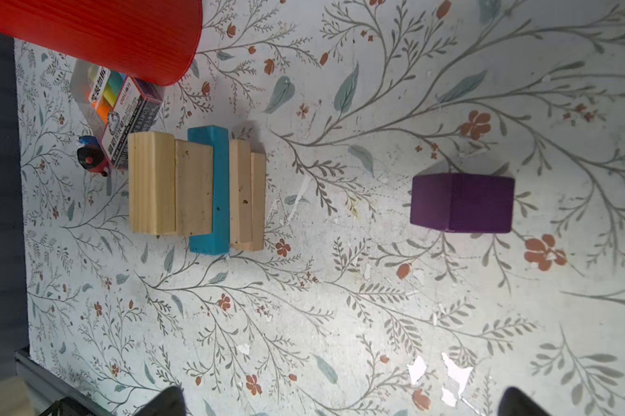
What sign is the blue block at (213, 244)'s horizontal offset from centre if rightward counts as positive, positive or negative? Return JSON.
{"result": "negative"}
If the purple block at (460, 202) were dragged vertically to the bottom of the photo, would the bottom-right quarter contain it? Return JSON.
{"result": "yes"}
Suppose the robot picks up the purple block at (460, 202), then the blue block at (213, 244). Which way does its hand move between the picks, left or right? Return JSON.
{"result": "left"}
